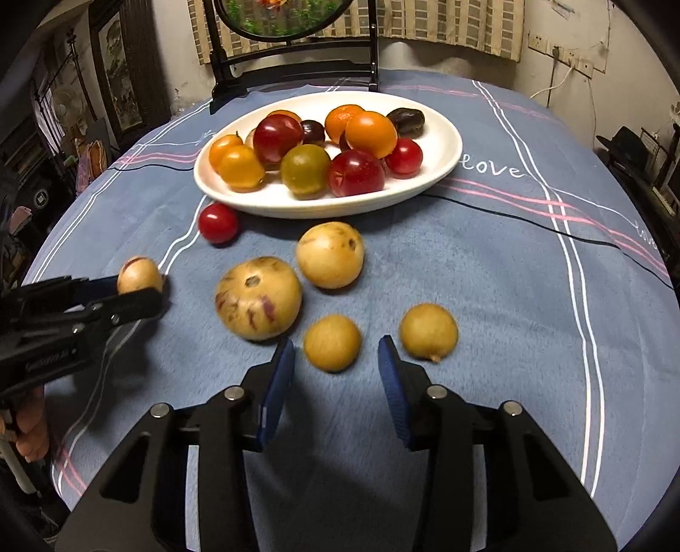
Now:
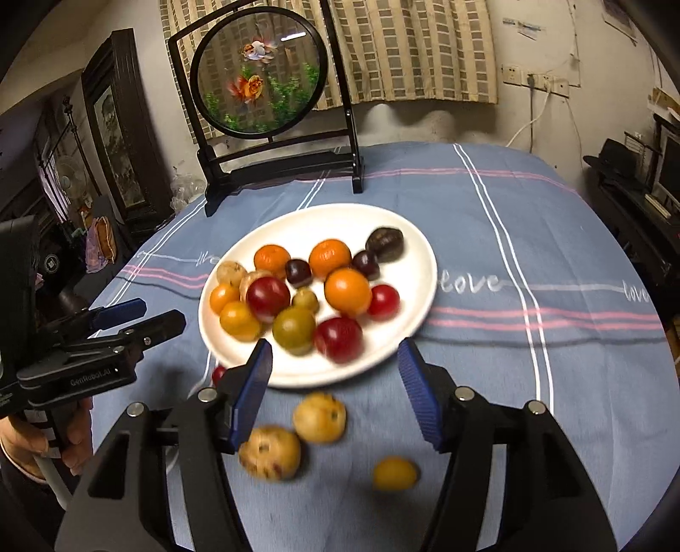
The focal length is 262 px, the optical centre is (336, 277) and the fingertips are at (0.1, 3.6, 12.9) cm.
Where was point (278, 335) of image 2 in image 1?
[286, 170]
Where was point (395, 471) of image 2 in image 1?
[428, 321]
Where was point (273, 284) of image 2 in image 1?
[286, 122]
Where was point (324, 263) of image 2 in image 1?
[343, 122]
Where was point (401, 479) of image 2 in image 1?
[436, 334]
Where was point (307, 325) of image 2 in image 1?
[321, 160]
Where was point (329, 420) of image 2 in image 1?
[345, 245]
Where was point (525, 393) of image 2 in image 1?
[556, 270]
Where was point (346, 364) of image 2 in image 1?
[366, 196]
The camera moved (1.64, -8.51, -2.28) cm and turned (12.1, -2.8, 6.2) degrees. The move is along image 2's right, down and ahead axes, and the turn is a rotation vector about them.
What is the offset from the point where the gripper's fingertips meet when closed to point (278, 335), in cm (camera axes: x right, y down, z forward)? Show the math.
Match in image 1: (286, 170)
Lens distortion: too large to triangulate
Depth by eye ≈ 21.5 cm
Right of the camera ≈ -5.0 cm
Down from the camera ≈ 4.9 cm
Offset = (right, down, depth) − fingertips = (-5.0, 4.9, 21.5) − (0.1, 3.6, 12.9) = (-5.1, 1.3, 8.6) cm
Between the fingers? no
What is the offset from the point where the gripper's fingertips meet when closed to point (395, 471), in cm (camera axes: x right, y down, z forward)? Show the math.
Match in image 1: (428, 321)
Lens distortion: too large to triangulate
Depth by eye ≈ 12.8 cm
Right of the camera ≈ 3.7 cm
Down from the camera ≈ 12.2 cm
Offset = (right, down, depth) − fingertips = (3.7, 12.2, 12.8) − (0.1, 3.6, 12.9) = (3.6, 8.6, -0.1) cm
Between the fingers? no
